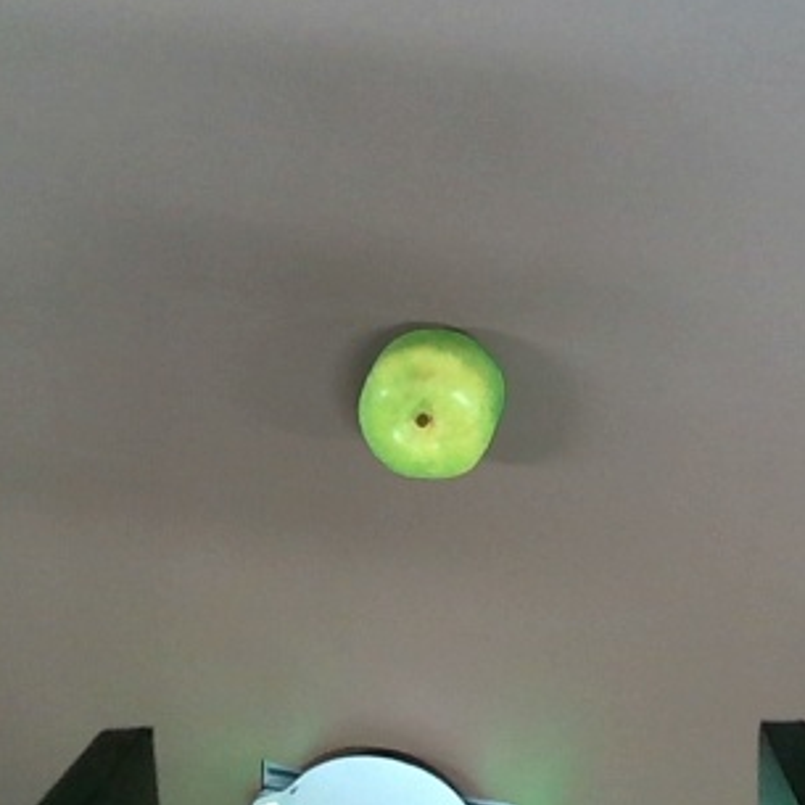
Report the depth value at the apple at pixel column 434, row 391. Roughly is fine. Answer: The z-distance from the camera to the apple at pixel column 434, row 391 is 54cm.
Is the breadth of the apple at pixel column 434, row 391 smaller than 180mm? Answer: Yep.
